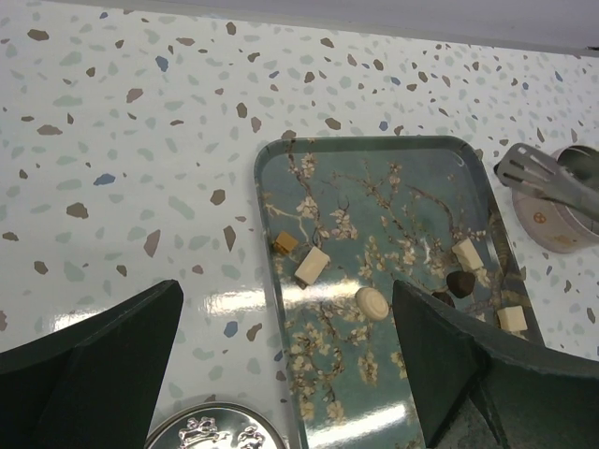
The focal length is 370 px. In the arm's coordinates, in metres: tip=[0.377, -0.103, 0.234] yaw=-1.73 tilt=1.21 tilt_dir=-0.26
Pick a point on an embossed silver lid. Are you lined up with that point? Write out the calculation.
Embossed silver lid: at (212, 425)
Going straight down, the gripper lands at: (234, 329)
Gap right in the image ~ -0.013 m
Gap up in the image ~ -0.081 m
Image right, in the arm's axes = (cos(yaw), sin(yaw)) = (cos(-1.73), sin(-1.73)) = (-0.159, -0.987)
Image up, in the arm's axes = (-sin(yaw), cos(yaw)) = (0.987, -0.159)
Move = gap right * image right + gap up * image up = -0.013 * (-0.159, -0.987) + (-0.081) * (0.987, -0.159) = (-0.078, 0.026) m
Goal = tip + move = (0.377, -0.103) + (-0.078, 0.026) = (0.299, -0.077) m
Distance to move = sqrt((-0.078)**2 + 0.026**2) = 0.082 m
Lined up (within 0.02 m)? 0.082 >= 0.02, so no
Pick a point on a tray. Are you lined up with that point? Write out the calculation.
Tray: at (386, 205)
Going straight down, the gripper lands at: (234, 329)
Gap right in the image ~ 0.167 m
Gap up in the image ~ 0.144 m
Image right, in the arm's axes = (cos(yaw), sin(yaw)) = (cos(-1.73), sin(-1.73)) = (-0.159, -0.987)
Image up, in the arm's axes = (-sin(yaw), cos(yaw)) = (0.987, -0.159)
Move = gap right * image right + gap up * image up = 0.167 * (-0.159, -0.987) + 0.144 * (0.987, -0.159) = (0.116, -0.188) m
Goal = tip + move = (0.377, -0.103) + (0.116, -0.188) = (0.493, -0.291) m
Distance to move = sqrt(0.116**2 + (-0.188)**2) = 0.221 m
Lined up (within 0.02 m)? 0.221 >= 0.02, so no
